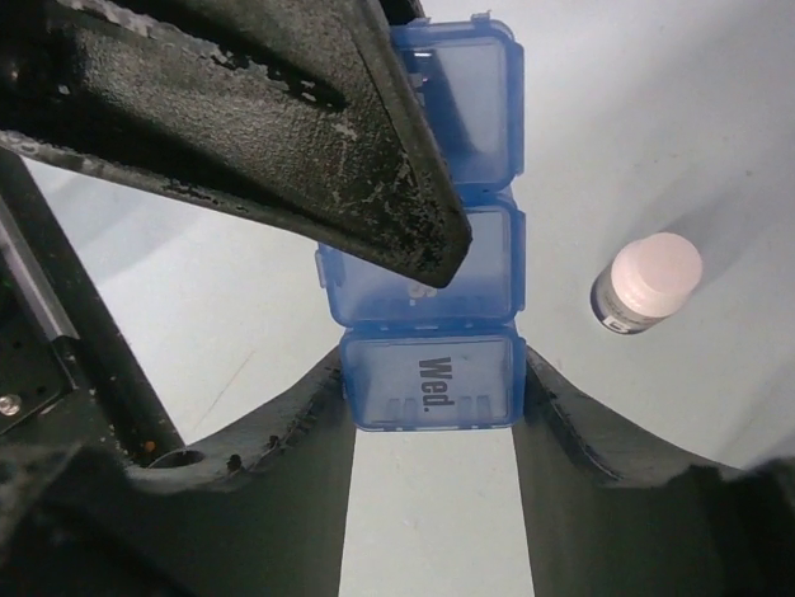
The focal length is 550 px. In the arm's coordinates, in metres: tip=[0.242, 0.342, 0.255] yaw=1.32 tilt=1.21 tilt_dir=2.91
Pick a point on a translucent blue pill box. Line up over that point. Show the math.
Translucent blue pill box: at (431, 380)
Spot straight below the gripper: (435, 357)
Offset right in the image ≈ 0.001 m
Offset up in the image ≈ -0.012 m
Image right, in the arm's axes = (cos(yaw), sin(yaw)) = (cos(1.32), sin(1.32)) = (0.248, 0.969)
Image up, in the arm's axes = (-sin(yaw), cos(yaw)) = (-0.969, 0.248)
Move = offset right · image right + offset up · image up = 0.001 · (0.248, 0.969) + (-0.012) · (-0.969, 0.248) = (0.012, -0.002) m
Target = tip + move = (0.242, 0.342) + (0.012, -0.002) = (0.254, 0.340) m
Distance to move = √(0.012² + (-0.002)²) = 0.012 m
Lined up before the move (within 0.02 m)? 0.012 < 0.02, so yes
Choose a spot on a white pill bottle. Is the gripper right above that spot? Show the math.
White pill bottle: at (644, 285)
Spot straight below the gripper: (435, 357)
Offset right in the image ≈ 0.111 m
Offset up in the image ≈ 0.073 m
Image right, in the arm's axes = (cos(yaw), sin(yaw)) = (cos(1.32), sin(1.32)) = (0.248, 0.969)
Image up, in the arm's axes = (-sin(yaw), cos(yaw)) = (-0.969, 0.248)
Move = offset right · image right + offset up · image up = 0.111 · (0.248, 0.969) + 0.073 · (-0.969, 0.248) = (-0.043, 0.126) m
Target = tip + move = (0.242, 0.342) + (-0.043, 0.126) = (0.199, 0.468) m
Distance to move = √((-0.043)² + 0.126²) = 0.133 m
Lined up (within 0.02 m)? 0.133 ≥ 0.02, so no
